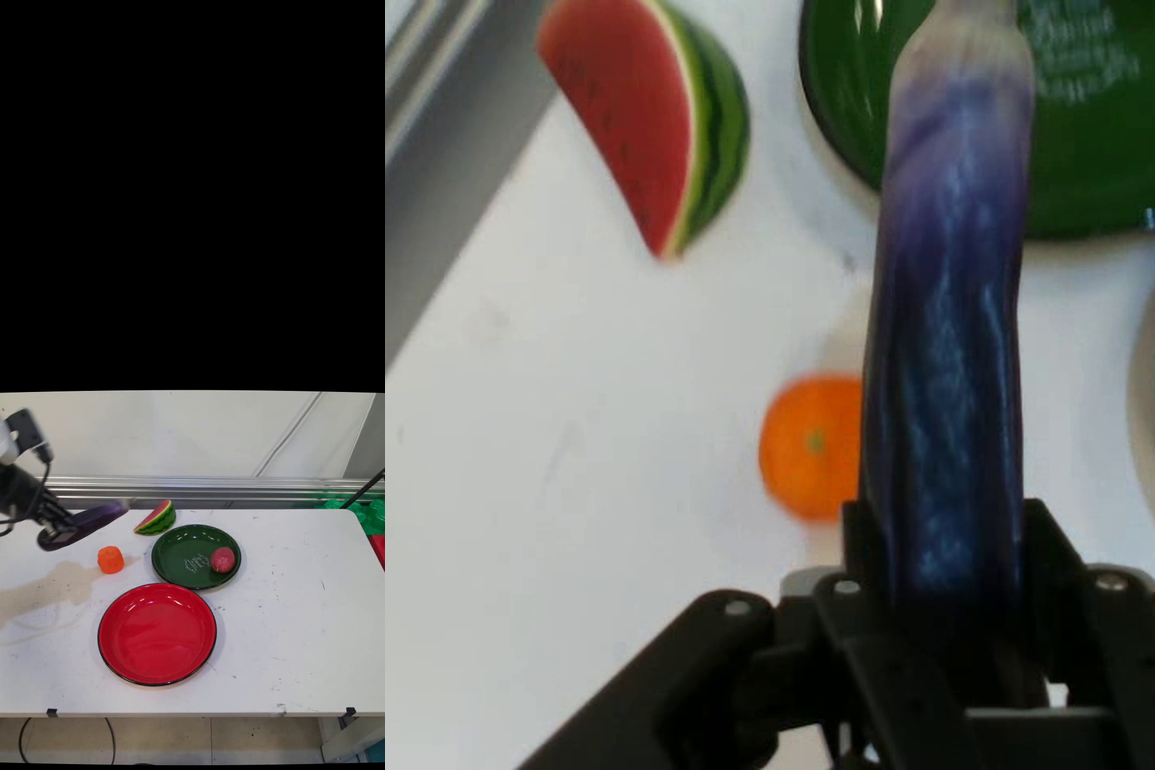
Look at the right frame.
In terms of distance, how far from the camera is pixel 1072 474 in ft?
1.300

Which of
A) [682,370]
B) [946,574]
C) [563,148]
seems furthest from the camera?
[563,148]

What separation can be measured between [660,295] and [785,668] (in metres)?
0.350

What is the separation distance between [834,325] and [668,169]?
0.346 ft

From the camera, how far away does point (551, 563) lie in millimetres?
450

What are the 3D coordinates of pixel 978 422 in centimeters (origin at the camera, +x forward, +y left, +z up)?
(15.8, -3.4, -0.6)

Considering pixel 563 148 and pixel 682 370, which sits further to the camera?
pixel 563 148

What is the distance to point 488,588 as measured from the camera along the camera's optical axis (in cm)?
45.5

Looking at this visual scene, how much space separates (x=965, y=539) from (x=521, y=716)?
336 mm

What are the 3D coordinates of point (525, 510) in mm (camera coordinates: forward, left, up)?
(460, 116, -60)

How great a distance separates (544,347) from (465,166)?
258mm

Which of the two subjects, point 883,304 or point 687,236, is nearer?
point 883,304

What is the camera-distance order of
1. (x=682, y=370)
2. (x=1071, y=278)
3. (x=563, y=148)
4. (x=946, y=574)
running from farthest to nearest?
(x=563, y=148), (x=682, y=370), (x=1071, y=278), (x=946, y=574)

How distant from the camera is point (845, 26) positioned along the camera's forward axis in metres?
0.460

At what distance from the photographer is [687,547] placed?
43.3cm

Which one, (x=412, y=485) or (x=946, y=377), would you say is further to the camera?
(x=412, y=485)

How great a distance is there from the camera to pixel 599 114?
0.478m

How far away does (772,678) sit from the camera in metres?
0.131

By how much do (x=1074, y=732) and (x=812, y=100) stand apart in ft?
1.207

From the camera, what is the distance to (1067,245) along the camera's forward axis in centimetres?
41.9

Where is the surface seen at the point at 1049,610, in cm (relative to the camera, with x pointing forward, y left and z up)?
(14.7, -4.2, -3.4)

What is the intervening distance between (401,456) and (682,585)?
0.537 feet

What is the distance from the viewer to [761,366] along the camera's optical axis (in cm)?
44.4
